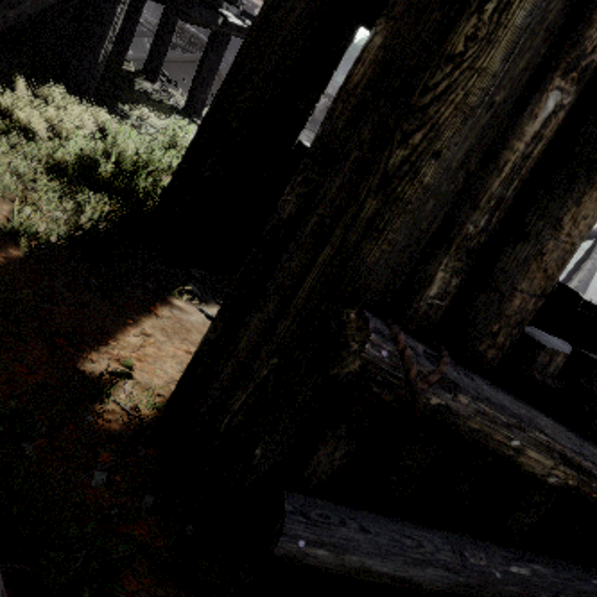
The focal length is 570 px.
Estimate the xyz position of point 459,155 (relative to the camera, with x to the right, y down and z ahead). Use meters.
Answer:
(0.51, -0.45, 1.76)

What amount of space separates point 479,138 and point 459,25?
14.2 inches

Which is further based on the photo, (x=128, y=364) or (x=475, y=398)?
(x=128, y=364)

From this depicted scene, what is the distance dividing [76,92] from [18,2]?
171cm

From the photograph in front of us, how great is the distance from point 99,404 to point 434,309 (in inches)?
57.1

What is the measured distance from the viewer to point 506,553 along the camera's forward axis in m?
2.35

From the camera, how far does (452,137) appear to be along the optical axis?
174 centimetres

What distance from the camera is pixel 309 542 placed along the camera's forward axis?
1.94m

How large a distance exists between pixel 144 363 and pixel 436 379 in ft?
5.35

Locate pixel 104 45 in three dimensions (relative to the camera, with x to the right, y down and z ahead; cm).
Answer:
(-258, -340, 750)

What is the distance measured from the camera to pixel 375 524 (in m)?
2.09

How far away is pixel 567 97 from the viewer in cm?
177

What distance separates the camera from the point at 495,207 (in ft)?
6.14

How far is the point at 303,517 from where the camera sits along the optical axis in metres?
1.96

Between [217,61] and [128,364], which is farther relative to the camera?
[217,61]

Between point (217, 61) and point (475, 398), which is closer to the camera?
point (475, 398)

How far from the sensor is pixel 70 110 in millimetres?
6350

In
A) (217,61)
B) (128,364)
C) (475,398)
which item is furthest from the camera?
(217,61)

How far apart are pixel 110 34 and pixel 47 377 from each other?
21.6 feet

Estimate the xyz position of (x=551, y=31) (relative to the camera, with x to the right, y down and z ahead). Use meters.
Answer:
(0.76, -0.81, 1.67)

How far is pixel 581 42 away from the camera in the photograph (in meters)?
1.70

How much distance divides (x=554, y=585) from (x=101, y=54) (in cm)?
773

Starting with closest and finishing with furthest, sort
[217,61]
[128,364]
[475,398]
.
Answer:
[475,398] < [128,364] < [217,61]
